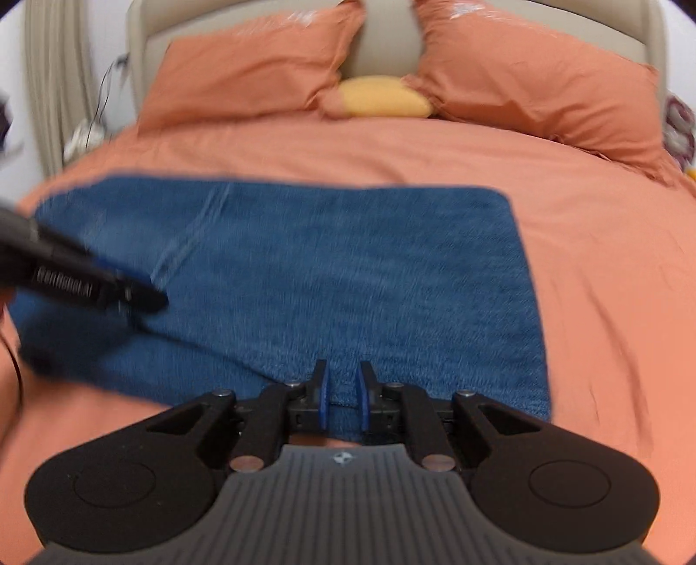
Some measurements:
(1) How far into the scene is the jeans at 348,270, counting from the camera? Measure in centimetres.
Solution: ~21.2 centimetres
(2) How far is the yellow cushion at 383,102 to the beige headboard at 383,44? Measure in centimetres.
Solution: ~30.1 centimetres
(3) When you look at this photo, can you tell me which of the two, the beige headboard at 383,44 or the yellow cushion at 383,102, is positioned farther away from the camera that took it?
Solution: The beige headboard
